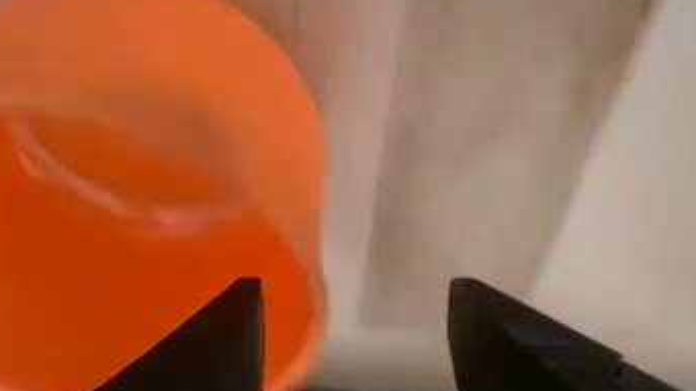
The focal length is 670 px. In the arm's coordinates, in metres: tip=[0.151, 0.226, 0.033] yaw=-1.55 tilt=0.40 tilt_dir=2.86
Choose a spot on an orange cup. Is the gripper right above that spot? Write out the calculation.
Orange cup: at (70, 175)
Where the gripper would land: (378, 128)
Error right in the image ≈ -0.069 m
Error up in the image ≈ -0.015 m
Image right, in the arm's axes = (cos(yaw), sin(yaw)) = (cos(-1.55), sin(-1.55)) = (0.021, -1.000)
Image up, in the arm's axes = (-sin(yaw), cos(yaw)) = (1.000, 0.021)
Move = error right × image right + error up × image up = -0.069 × (0.021, -1.000) + (-0.015) × (1.000, 0.021) = (-0.016, 0.069) m
New position = tip + move = (0.151, 0.226) + (-0.016, 0.069) = (0.135, 0.295) m
Distance to move = √((-0.016)² + 0.069²) = 0.071 m
Lined up (within 0.02 m)? 0.071 ≥ 0.02, so no
